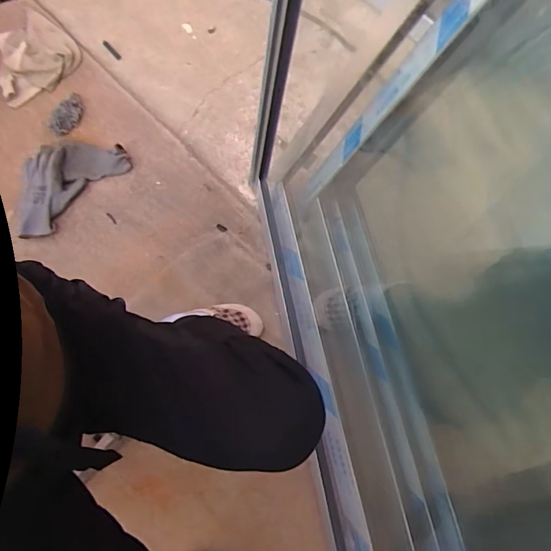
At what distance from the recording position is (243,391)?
518mm

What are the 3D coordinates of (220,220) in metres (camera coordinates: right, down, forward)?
(-0.128, -0.128, 1.062)

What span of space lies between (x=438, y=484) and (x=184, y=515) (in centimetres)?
47.3

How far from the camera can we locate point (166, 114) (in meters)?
1.154

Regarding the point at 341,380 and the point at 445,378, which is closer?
the point at 341,380

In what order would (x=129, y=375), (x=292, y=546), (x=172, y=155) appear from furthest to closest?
1. (x=172, y=155)
2. (x=292, y=546)
3. (x=129, y=375)

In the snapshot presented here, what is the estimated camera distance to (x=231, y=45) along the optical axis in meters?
1.228

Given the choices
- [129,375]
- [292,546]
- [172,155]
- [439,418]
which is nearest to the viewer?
[129,375]

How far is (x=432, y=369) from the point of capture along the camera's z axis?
1.044 meters

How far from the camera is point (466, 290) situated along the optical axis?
43.12 inches

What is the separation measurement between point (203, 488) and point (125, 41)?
1132 millimetres

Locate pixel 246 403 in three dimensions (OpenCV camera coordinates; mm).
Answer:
(-32, 144, 518)

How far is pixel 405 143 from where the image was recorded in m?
1.169

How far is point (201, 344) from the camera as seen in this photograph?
524mm

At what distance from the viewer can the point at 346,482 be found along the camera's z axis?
0.849m

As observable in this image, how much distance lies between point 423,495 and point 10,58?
1394 mm

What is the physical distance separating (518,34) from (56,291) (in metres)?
1.112

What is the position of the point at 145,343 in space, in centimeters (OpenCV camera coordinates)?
(-15.0, 7.9, 53.0)

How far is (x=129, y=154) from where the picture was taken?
1095mm

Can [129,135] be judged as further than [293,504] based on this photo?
Yes

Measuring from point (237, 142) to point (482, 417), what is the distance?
842 mm

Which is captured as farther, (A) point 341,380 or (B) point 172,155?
(B) point 172,155

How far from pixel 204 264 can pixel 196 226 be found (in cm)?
10.1
